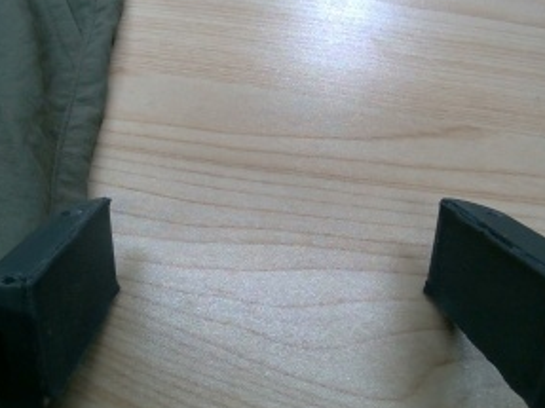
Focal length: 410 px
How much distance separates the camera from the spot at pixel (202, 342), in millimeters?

95

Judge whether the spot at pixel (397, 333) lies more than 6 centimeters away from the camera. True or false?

true

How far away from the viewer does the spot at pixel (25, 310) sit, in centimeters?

5.6

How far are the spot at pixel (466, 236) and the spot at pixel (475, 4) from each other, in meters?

0.118

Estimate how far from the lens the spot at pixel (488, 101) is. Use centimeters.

13.5

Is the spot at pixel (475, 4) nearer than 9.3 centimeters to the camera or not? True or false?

false

